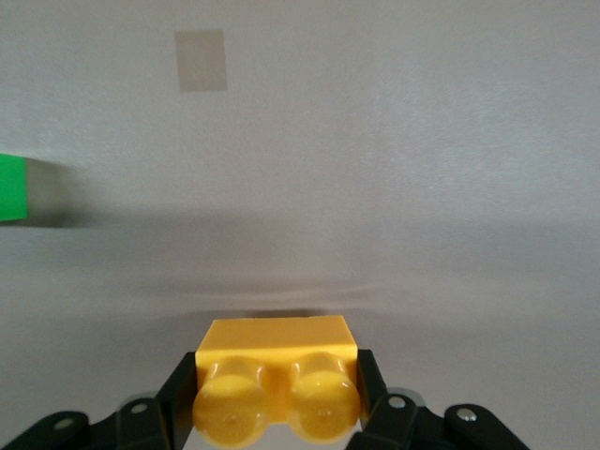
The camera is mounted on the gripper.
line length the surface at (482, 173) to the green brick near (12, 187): 23.8 cm
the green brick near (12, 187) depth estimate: 17.2 cm
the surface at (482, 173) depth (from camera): 19.7 cm
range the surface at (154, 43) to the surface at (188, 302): 13.3 cm
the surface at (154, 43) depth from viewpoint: 17.9 cm
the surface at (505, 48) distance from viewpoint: 19.1 cm
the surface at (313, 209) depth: 19.3 cm
